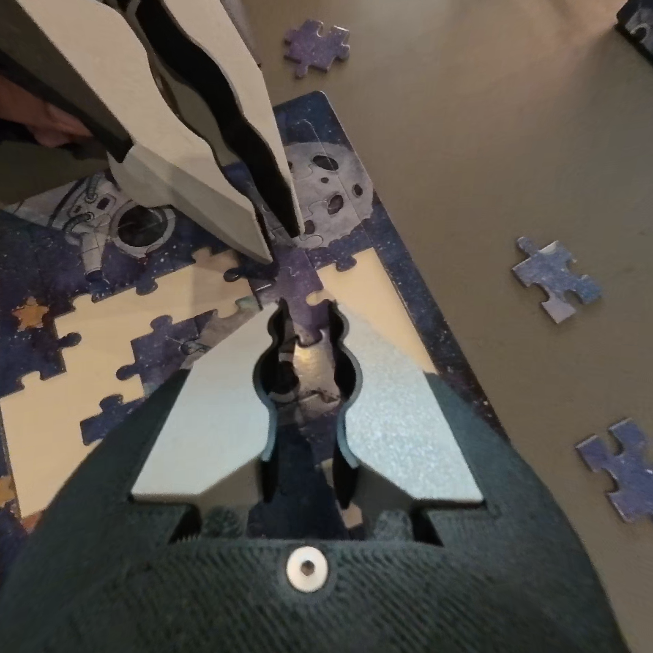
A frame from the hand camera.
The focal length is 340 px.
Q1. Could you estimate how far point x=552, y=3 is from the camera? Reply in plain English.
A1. Relative to the camera, point x=552, y=3 sits at a depth of 20.8 cm.

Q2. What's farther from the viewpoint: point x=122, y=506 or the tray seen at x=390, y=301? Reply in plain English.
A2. Of point x=122, y=506 and the tray seen at x=390, y=301, the more distant from the viewpoint is the tray seen at x=390, y=301.

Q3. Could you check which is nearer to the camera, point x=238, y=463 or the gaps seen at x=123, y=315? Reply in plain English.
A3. When point x=238, y=463 and the gaps seen at x=123, y=315 are compared by distance to the camera, the closer is point x=238, y=463.

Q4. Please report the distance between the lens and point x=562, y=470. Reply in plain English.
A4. The range from the camera to point x=562, y=470 is 14.3 cm.

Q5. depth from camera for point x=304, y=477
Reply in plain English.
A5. The scene depth at point x=304, y=477 is 14.0 cm.

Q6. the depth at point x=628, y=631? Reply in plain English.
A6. Measured from the camera, point x=628, y=631 is 12.9 cm away.

